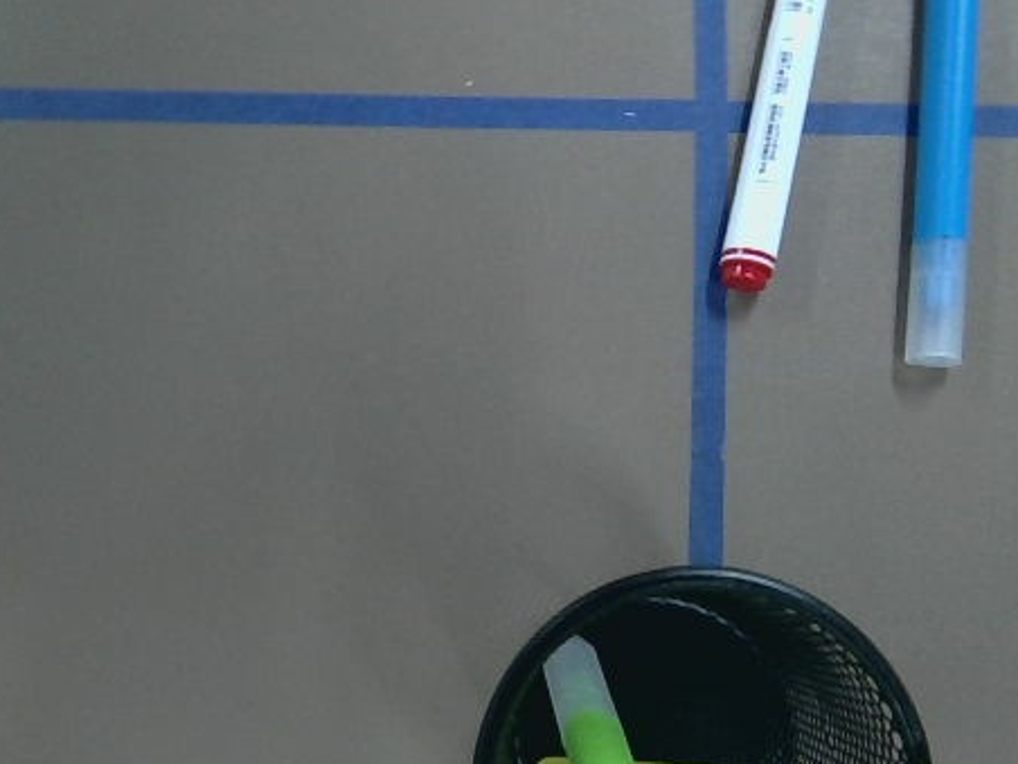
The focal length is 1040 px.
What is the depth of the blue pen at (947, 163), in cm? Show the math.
Actual size ≈ 1.5 cm
Edge pixels: (917, 162), (971, 165)
Apparent size = sqrt((971 - 917)^2 + (165 - 162)^2) = 54 px
Depth = focal length * actual size / apparent size = 1040 * 1.5 / 54 = 28.9 cm
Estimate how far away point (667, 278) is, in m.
0.312
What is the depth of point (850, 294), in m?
0.310
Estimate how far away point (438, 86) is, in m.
0.318
